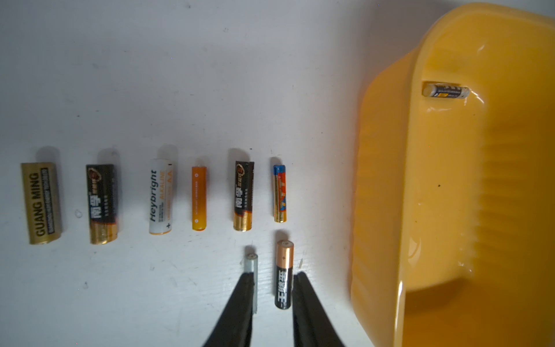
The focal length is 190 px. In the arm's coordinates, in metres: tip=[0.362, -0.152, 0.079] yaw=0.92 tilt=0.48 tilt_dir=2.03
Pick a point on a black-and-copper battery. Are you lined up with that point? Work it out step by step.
Black-and-copper battery: pixel (101, 174)
Where the gripper would land: (257, 232)
Error right in the picture: about -0.101 m
Error up in the picture: about 0.047 m
Picture right, in the arm's axes = (cos(yaw), sin(yaw)) = (cos(0.92), sin(0.92)) = (0.606, 0.796)
Picture up, in the arm's axes = (-sin(yaw), cos(yaw)) = (-0.796, 0.606)
Move = error right * picture right + error up * picture up = -0.101 * (0.606, 0.796) + 0.047 * (-0.796, 0.606) = (-0.099, -0.052) m
Goal = tip + move = (0.362, -0.152) + (-0.099, -0.052) = (0.263, -0.204) m
Distance to move = sqrt((-0.099)^2 + (-0.052)^2) = 0.112 m
Lined up (within 0.02 m)? 0.112 >= 0.02, so no
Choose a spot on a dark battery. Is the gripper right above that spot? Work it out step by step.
Dark battery: pixel (284, 251)
Where the gripper would land: (257, 232)
Error right in the picture: about 0.019 m
Error up in the picture: about -0.012 m
Picture right, in the arm's axes = (cos(yaw), sin(yaw)) = (cos(0.92), sin(0.92)) = (0.606, 0.796)
Picture up, in the arm's axes = (-sin(yaw), cos(yaw)) = (-0.796, 0.606)
Move = error right * picture right + error up * picture up = 0.019 * (0.606, 0.796) + (-0.012) * (-0.796, 0.606) = (0.021, 0.008) m
Goal = tip + move = (0.362, -0.152) + (0.021, 0.008) = (0.383, -0.144) m
Distance to move = sqrt(0.021^2 + 0.008^2) = 0.022 m
Lined up (within 0.02 m)? 0.022 >= 0.02, so no
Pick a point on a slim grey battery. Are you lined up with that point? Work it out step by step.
Slim grey battery: pixel (251, 258)
Where the gripper would land: (257, 232)
Error right in the picture: about -0.006 m
Error up in the picture: about -0.016 m
Picture right, in the arm's axes = (cos(yaw), sin(yaw)) = (cos(0.92), sin(0.92)) = (0.606, 0.796)
Picture up, in the arm's axes = (-sin(yaw), cos(yaw)) = (-0.796, 0.606)
Move = error right * picture right + error up * picture up = -0.006 * (0.606, 0.796) + (-0.016) * (-0.796, 0.606) = (0.009, -0.014) m
Goal = tip + move = (0.362, -0.152) + (0.009, -0.014) = (0.371, -0.166) m
Distance to move = sqrt(0.009^2 + (-0.014)^2) = 0.017 m
Lined up (within 0.02 m)? 0.017 < 0.02, so yes
